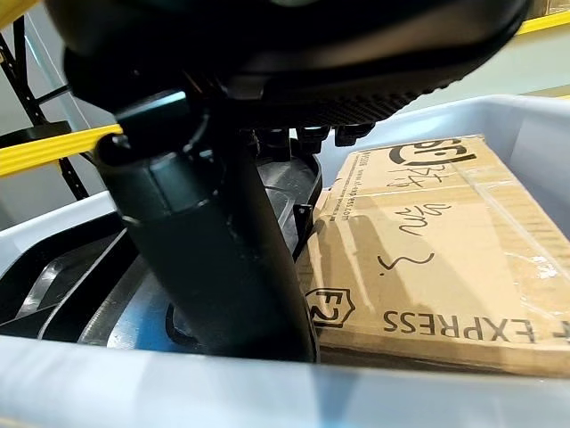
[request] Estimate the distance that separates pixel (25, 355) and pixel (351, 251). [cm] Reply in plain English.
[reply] Approximately 12.9 centimetres.
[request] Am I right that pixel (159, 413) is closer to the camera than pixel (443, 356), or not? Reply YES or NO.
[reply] YES
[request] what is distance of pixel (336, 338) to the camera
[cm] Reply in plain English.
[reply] Roughly 10.0 centimetres.
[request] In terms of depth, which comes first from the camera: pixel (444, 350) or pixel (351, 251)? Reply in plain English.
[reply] Pixel (444, 350), it seems.
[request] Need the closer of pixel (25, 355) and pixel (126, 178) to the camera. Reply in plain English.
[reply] That's pixel (126, 178).
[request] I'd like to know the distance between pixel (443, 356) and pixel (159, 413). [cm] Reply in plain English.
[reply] That's roughly 8.3 centimetres.
